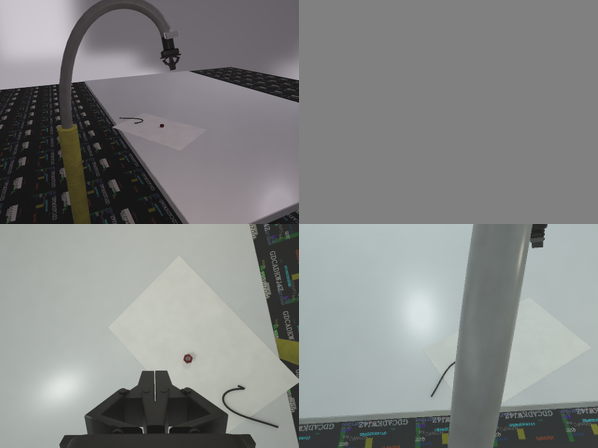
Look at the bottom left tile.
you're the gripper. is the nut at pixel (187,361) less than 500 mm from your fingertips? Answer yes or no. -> yes
